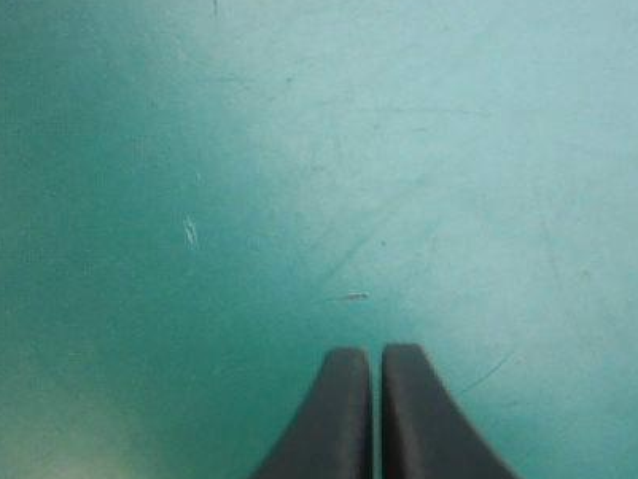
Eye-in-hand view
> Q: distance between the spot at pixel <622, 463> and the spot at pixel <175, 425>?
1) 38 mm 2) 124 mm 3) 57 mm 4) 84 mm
2
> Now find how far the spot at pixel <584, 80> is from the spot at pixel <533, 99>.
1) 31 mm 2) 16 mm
2
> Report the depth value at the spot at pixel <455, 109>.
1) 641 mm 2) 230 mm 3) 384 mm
2
